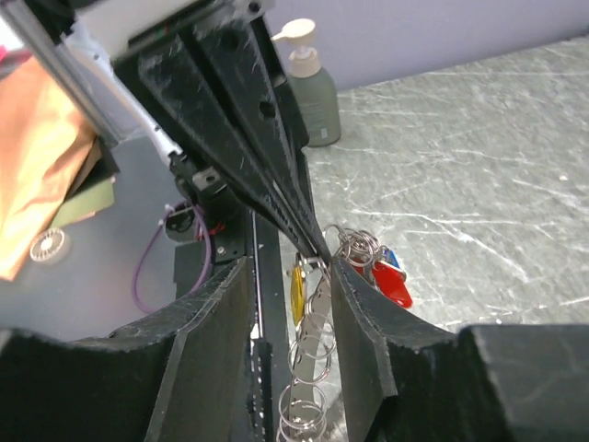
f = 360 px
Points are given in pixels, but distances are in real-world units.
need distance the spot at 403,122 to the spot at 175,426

66.0 centimetres.

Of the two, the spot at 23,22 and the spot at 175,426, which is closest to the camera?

The spot at 175,426.

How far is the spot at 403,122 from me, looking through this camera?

65.7 centimetres.

